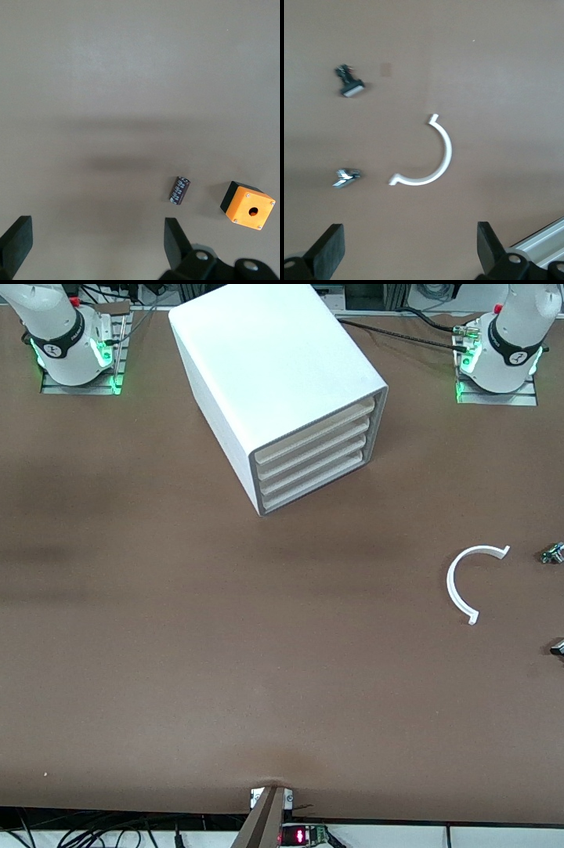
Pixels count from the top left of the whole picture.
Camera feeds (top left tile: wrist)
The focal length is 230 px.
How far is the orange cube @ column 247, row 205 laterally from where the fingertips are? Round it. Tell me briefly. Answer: About 30 cm to the right.
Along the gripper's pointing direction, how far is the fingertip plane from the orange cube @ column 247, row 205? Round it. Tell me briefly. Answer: 31 cm along the approach axis.
